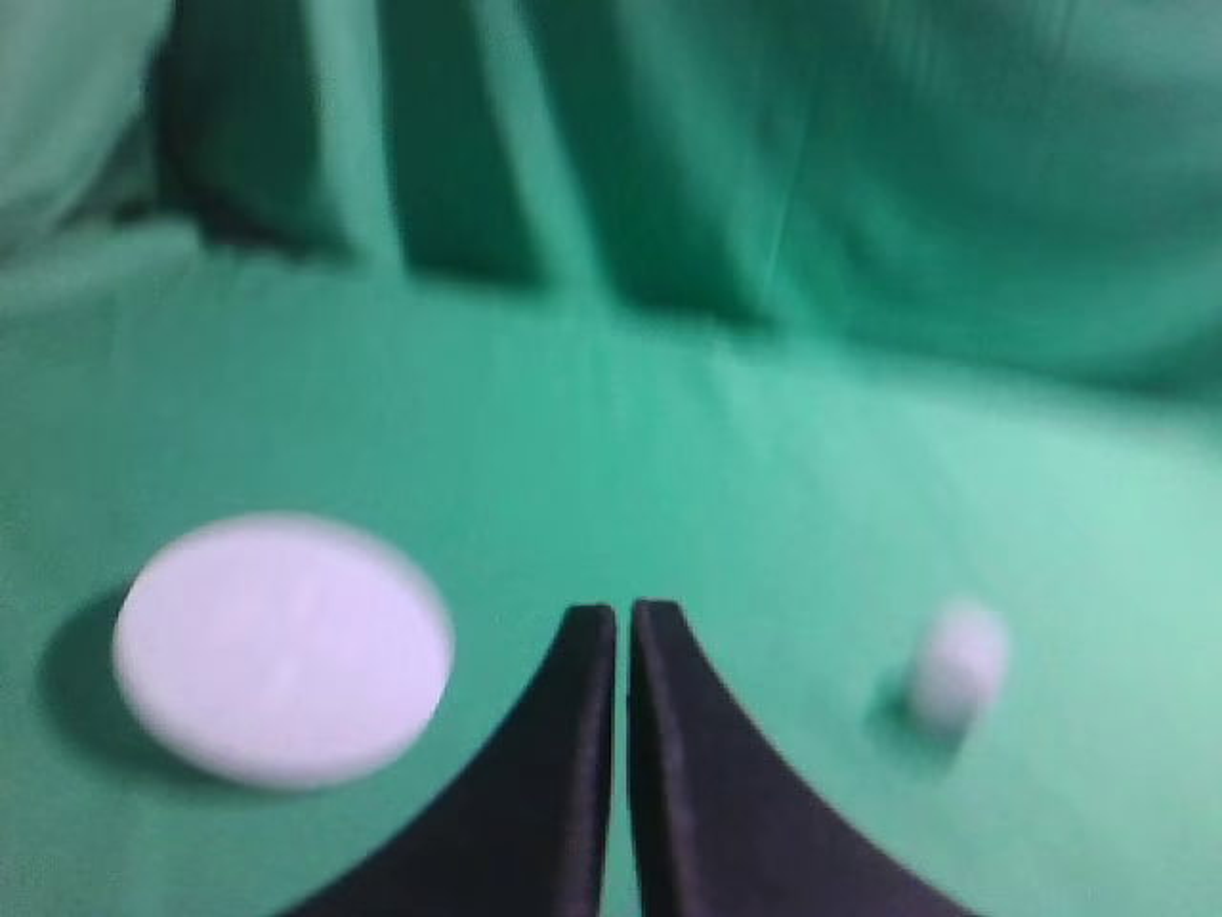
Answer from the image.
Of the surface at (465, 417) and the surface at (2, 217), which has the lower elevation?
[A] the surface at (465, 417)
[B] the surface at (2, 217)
A
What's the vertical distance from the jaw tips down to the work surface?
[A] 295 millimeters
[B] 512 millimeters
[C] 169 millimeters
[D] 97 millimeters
C
